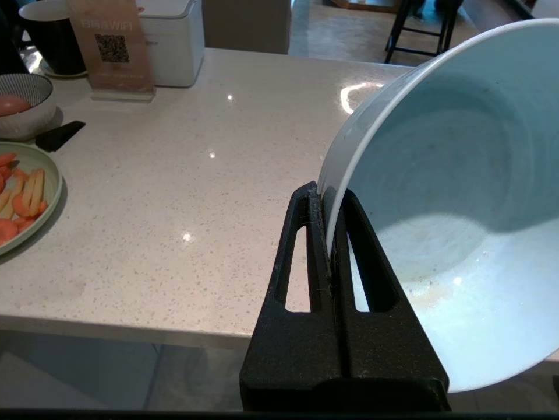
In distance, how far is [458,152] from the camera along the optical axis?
202 mm

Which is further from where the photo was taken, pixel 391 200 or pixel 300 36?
pixel 300 36

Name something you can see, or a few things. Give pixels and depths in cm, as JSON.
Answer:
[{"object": "small pale blue-white dish", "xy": [500, 193], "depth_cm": 20.8}]

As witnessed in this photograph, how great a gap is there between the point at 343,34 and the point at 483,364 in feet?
10.10

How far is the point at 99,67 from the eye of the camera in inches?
23.77

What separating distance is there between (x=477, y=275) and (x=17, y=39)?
2.461 ft

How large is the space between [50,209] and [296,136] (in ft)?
1.13

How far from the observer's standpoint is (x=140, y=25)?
55.7cm

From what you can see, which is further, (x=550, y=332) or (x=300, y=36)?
(x=300, y=36)

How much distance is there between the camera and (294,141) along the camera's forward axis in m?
0.58

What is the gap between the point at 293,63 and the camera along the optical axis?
0.76 metres

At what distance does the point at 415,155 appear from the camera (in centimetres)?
20.0

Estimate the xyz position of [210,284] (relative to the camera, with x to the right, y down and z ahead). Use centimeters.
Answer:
(-7.4, 7.8, 40.0)

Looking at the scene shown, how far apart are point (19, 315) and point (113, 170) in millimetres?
213

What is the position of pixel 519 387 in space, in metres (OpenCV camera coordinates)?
(0.738, 0.547, 1.132)

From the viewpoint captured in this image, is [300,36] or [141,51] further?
[300,36]

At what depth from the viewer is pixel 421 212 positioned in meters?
0.21

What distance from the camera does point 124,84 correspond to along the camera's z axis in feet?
2.04
